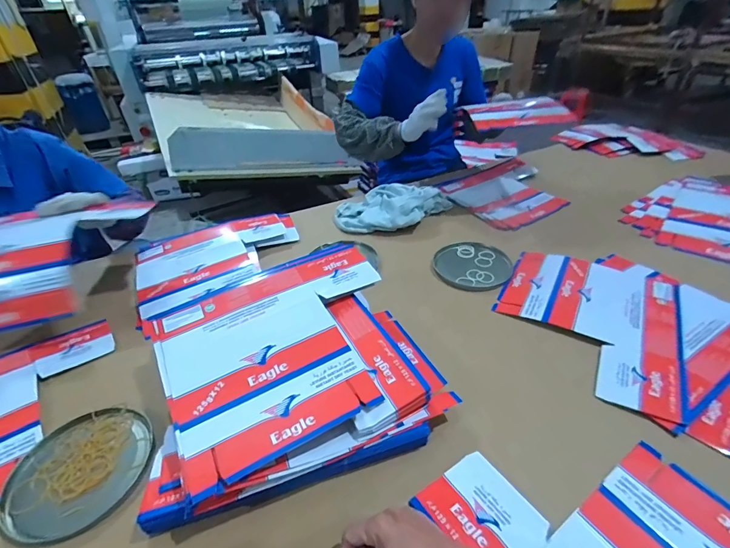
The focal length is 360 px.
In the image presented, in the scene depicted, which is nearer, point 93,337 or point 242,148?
point 93,337

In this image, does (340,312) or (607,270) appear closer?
(340,312)

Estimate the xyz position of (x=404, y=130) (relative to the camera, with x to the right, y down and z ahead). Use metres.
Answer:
(0.109, -0.395, 1.004)

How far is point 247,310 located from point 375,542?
0.349m

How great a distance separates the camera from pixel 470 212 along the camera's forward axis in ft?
3.277

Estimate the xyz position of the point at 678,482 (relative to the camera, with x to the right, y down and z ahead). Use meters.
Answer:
(0.368, 0.245, 0.427)

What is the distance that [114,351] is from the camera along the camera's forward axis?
64.0cm

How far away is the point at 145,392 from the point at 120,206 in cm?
39.3

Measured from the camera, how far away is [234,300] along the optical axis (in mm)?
573

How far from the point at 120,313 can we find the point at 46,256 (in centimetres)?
15.5

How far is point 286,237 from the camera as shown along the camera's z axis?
3.000 ft

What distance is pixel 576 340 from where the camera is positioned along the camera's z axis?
0.613 m

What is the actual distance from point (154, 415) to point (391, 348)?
0.365 meters

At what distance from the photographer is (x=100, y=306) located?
73.7 cm

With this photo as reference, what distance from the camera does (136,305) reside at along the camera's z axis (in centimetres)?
73.0

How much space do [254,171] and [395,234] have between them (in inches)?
52.59

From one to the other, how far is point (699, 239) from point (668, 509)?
63.0 cm

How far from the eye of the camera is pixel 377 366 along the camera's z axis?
19.99 inches

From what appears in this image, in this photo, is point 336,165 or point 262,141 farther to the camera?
point 336,165

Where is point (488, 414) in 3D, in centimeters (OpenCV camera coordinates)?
(25.1, 28.6, 74.0)

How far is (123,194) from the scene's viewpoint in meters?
0.977

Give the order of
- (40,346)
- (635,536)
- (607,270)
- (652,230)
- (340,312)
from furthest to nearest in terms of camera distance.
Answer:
1. (652,230)
2. (607,270)
3. (40,346)
4. (340,312)
5. (635,536)

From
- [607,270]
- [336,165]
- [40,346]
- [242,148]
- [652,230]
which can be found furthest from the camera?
[336,165]
